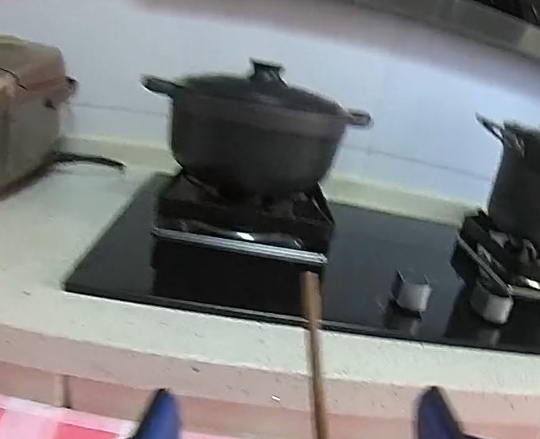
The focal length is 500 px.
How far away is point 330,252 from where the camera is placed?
25.01 inches

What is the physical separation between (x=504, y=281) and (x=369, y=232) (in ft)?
0.710

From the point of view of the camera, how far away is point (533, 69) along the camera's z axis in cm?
88.2

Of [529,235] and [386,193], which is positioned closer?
[529,235]

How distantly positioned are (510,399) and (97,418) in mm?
378

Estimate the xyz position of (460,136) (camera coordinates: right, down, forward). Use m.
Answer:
(0.373, -0.170, 0.927)

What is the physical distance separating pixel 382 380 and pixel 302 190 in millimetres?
288

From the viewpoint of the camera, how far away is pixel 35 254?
49.1 cm

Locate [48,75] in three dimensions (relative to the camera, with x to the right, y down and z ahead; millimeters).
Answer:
(-330, -221, 673)

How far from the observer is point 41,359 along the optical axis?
37.2cm

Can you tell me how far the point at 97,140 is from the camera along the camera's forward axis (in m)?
0.906

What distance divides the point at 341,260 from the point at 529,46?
0.570m

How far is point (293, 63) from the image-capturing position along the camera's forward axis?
884 mm

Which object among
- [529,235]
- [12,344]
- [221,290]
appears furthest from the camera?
[529,235]

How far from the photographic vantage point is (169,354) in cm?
37.1

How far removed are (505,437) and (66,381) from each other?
426 mm

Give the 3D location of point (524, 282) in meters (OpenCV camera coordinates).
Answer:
(0.347, 0.079, 0.614)

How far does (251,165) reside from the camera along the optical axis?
57.1 cm

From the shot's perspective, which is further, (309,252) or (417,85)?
(417,85)

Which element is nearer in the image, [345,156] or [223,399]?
[223,399]

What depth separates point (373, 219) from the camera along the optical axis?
32.37 inches

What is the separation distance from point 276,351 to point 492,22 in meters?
0.702

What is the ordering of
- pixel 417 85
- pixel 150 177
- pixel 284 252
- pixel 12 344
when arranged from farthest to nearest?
pixel 417 85 → pixel 150 177 → pixel 284 252 → pixel 12 344
